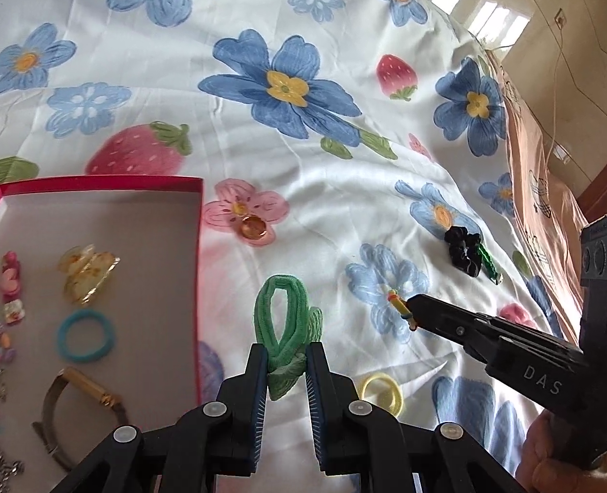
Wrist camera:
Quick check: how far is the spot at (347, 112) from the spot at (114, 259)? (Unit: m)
0.460 meters
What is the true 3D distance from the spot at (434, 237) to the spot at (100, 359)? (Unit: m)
0.372 meters
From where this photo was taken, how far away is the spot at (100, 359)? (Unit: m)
0.140 meters
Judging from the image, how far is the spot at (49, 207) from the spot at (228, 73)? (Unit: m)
0.341 meters
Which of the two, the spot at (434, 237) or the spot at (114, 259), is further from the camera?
the spot at (434, 237)
